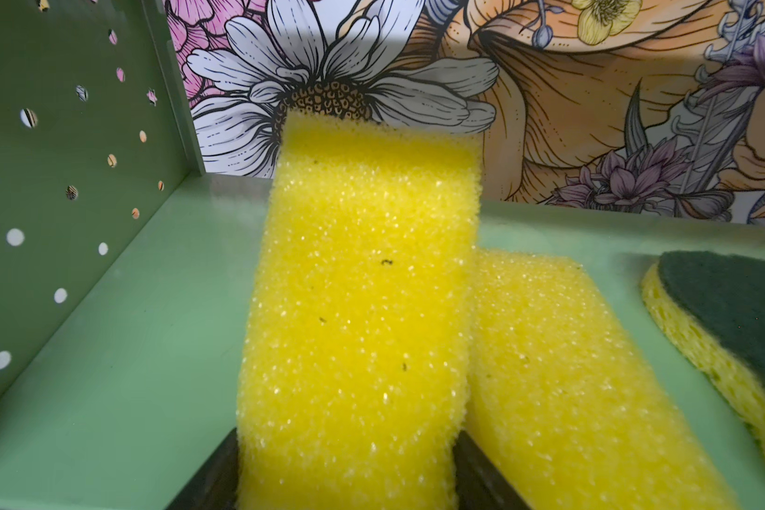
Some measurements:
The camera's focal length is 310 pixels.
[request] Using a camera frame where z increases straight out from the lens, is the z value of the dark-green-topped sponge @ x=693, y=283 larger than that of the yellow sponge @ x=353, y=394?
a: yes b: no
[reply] a: yes
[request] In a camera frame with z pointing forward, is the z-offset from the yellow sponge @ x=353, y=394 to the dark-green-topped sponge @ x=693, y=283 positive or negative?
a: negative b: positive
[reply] b: positive
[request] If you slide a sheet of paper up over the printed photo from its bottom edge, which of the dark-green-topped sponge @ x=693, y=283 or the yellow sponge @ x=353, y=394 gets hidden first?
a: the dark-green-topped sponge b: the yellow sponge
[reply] b: the yellow sponge
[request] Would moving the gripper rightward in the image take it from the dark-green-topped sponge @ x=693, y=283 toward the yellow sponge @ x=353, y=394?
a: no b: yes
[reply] a: no
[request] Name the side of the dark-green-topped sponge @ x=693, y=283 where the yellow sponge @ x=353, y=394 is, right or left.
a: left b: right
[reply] a: left
